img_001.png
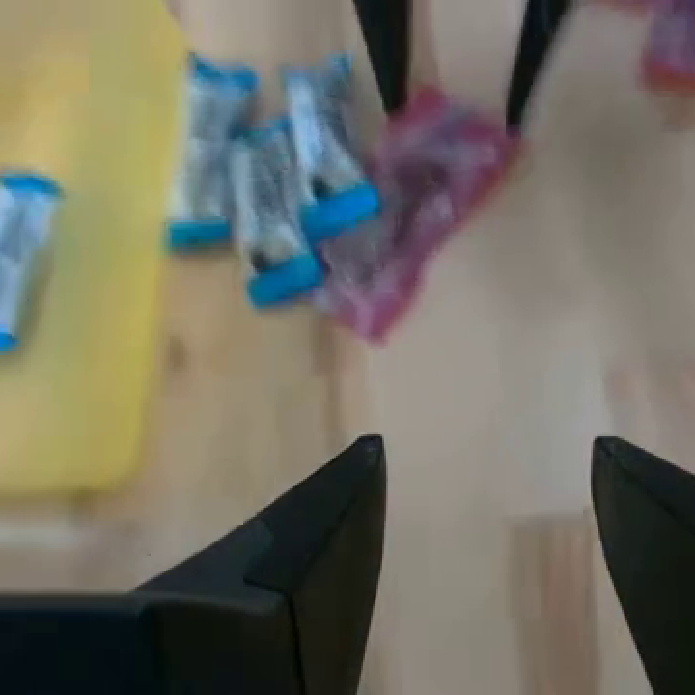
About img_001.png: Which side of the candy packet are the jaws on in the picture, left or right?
right
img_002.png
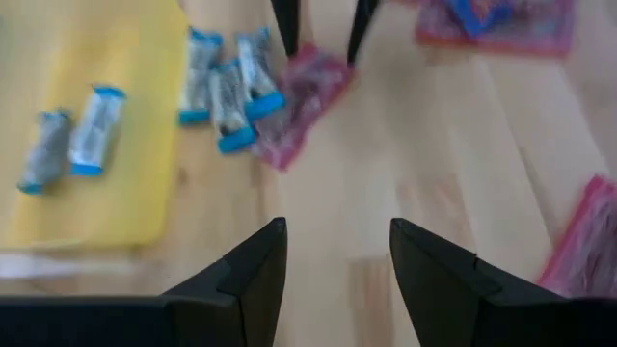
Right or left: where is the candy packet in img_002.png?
left
